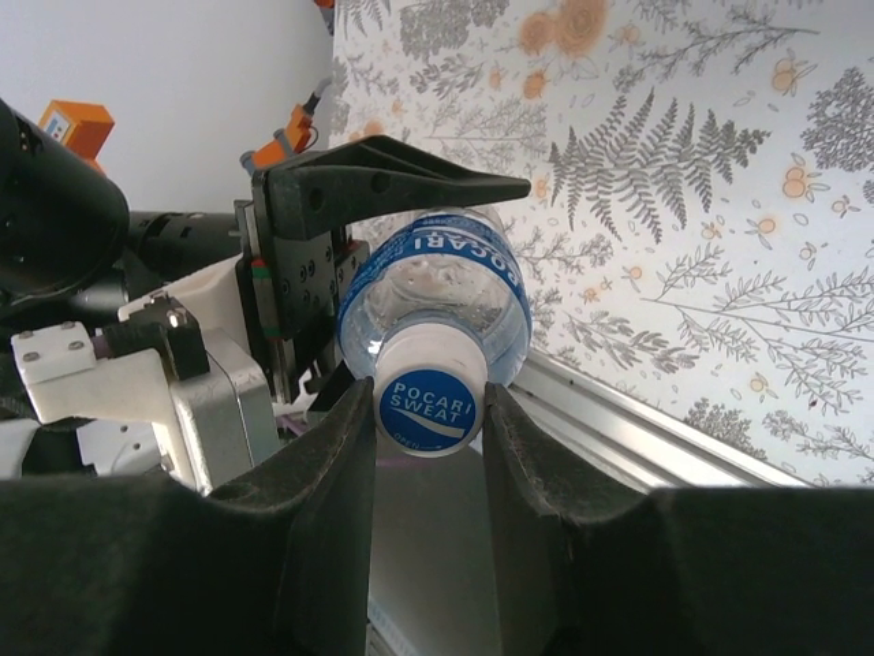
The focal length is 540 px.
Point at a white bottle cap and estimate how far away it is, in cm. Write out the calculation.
Pixel: (432, 369)
Edges: (376, 387), (484, 393)
Span in pixels = √((484 - 376)² + (393 - 387)²) = 108 px
Physical span ≈ 2.7 cm
Depth = focal length × physical span / span in pixels = 540 × 2.7 / 108 = 13.5 cm
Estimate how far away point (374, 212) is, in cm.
20.3
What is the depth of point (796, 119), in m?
0.295
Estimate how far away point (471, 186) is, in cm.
22.6
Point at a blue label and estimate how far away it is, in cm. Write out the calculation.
Pixel: (426, 406)
Edges: (378, 410), (475, 410)
Span in pixels = 475 - 378 = 97 px
Physical span ≈ 2.4 cm
Depth = focal length × physical span / span in pixels = 540 × 2.4 / 97 = 13.4 cm
